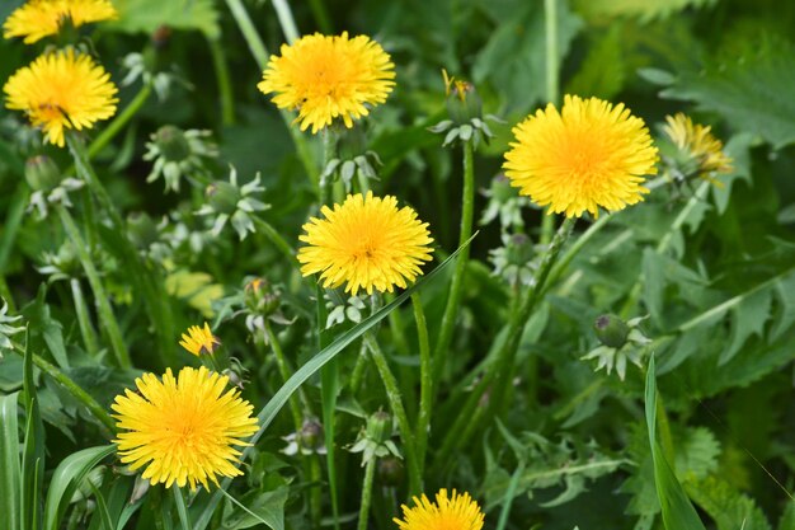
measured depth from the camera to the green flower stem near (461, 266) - 46.4 centimetres
